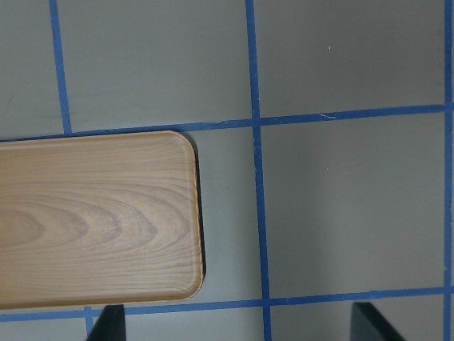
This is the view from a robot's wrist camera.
Q: Is the wooden tray at [79, 220] less than 20 cm from where the fingers end?
A: No
B: Yes
A: A: No
